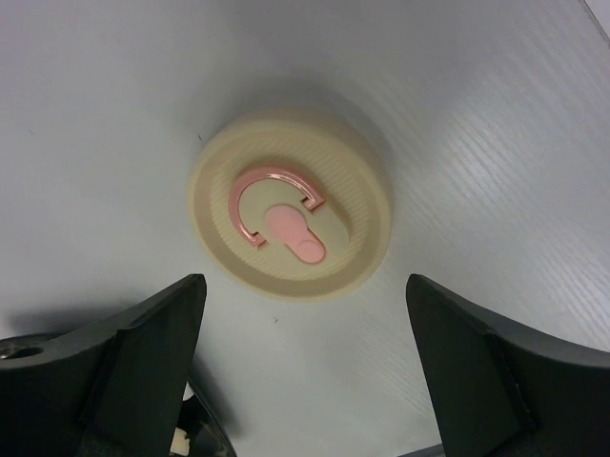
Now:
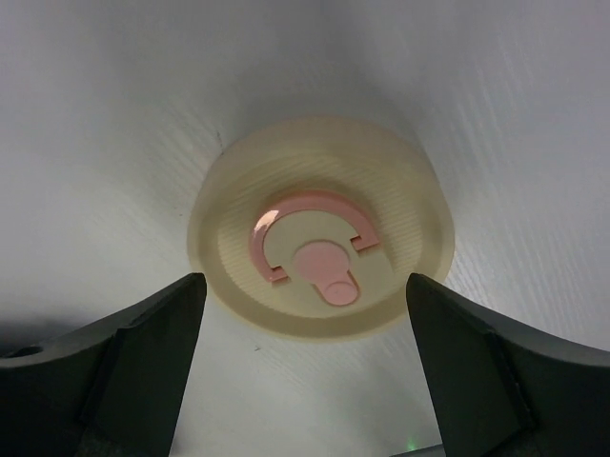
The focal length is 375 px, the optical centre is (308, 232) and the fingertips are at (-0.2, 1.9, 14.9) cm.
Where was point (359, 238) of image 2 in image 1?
[308, 199]
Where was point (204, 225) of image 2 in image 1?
[196, 206]
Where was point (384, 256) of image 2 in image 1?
[333, 213]
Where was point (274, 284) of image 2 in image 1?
[258, 248]
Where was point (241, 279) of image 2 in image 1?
[237, 249]
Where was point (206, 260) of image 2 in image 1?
[206, 234]
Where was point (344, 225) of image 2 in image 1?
[294, 189]
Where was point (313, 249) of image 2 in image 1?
[275, 212]
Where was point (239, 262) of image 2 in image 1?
[229, 232]
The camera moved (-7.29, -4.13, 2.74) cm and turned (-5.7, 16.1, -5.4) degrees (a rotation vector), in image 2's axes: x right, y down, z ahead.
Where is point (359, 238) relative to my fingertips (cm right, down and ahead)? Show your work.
Same point in image 1: (308, 199)
Lens distortion: small
Without the rotation = (308, 199) rotated by (5.7, -16.1, 5.4) degrees = (204, 154)
Parallax in x = 204 − 359 = -155 px
Pixels from centre = 204 − 308 = -104 px
Depth = (focal length × move right − pixels from centre × move ahead) ÷ parallax = (375 × (-7.29) − (-104) × 2.74) ÷ (-155) = (-2733.75 − (-284.96)) ÷ (-155) = -2448.79 ÷ (-155) = 15.8 cm
Right of the camera = (x − centre x) × depth ÷ focal length = (359 − 308) × 15.8 ÷ 375 = 2.1 cm
Down from the camera = (y − centre y) × depth ÷ focal length = (238 − 232) × 15.8 ÷ 375 = 0.3 cm
From the fingertips = (right, down, depth) − fingertips = (2.1, 0.3, 15.8) − (-0.2, 1.9, 14.9) = (2.3, -1.6, 0.9) cm
Between the fingers? no
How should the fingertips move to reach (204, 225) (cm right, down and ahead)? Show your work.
Same point in image 1: (196, 206)
Lens distortion: small
Without the rotation = (196, 206) rotated by (5.7, -16.1, 5.4) degrees = (70, 144)
Parallax in x = 70 − 204 = -134 px
Pixels from centre = 70 − 308 = -238 px
Depth = (focal length × move right − pixels from centre × move ahead) ÷ parallax = (375 × (-7.29) − (-238) × 2.74) ÷ (-134) = (-2733.75 − (-652.12)) ÷ (-134) = -2081.63 ÷ (-134) = 15.5 cm
Right of the camera = (x − centre x) × depth ÷ focal length = (204 − 308) × 15.5 ÷ 375 = -4.3 cm
Down from the camera = (y − centre y) × depth ÷ focal length = (225 − 232) × 15.5 ÷ 375 = -0.3 cm
From the fingertips = (right, down, depth) − fingertips = (-4.3, -0.3, 15.5) − (-0.2, 1.9, 14.9) = (-4.1, -2.2, 0.6) cm
Between the fingers? no
